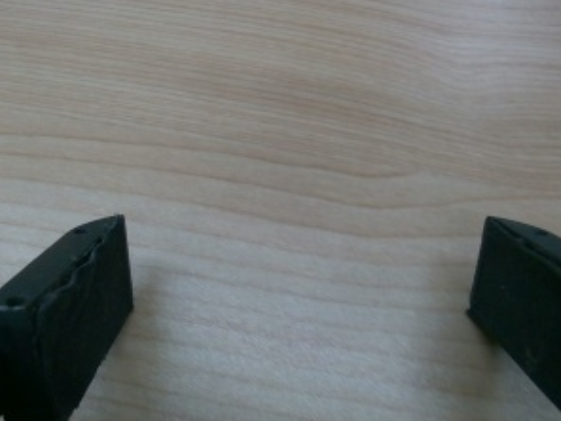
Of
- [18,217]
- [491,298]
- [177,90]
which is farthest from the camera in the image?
[177,90]

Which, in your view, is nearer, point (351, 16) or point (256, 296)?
point (256, 296)

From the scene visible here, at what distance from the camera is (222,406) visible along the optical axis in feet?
0.304

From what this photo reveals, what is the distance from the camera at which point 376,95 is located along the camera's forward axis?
135 millimetres

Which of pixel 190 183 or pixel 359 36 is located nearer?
pixel 190 183

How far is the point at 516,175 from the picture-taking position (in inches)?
4.89

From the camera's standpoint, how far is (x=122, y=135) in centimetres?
12.3

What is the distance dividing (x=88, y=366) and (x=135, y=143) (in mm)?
71

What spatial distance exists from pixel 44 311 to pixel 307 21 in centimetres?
13.2

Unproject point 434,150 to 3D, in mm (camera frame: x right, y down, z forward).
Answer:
(47, -18, 126)

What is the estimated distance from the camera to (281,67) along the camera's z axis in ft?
0.456

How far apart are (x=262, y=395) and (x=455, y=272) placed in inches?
2.31

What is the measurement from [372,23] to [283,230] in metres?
0.090

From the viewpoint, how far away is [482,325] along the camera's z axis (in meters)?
0.100

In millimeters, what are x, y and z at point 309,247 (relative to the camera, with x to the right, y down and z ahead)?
(8, 10, 109)

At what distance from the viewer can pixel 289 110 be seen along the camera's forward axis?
0.427 ft

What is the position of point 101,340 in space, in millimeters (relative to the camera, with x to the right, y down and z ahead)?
(-34, 24, 75)

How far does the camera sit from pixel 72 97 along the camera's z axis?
130mm

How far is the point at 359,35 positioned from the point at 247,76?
45 millimetres

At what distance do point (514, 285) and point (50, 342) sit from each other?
8.2 cm

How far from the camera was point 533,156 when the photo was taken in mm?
127

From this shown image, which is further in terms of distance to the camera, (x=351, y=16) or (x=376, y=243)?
(x=351, y=16)

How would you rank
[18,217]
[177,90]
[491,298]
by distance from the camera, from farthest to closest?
[177,90] > [18,217] > [491,298]
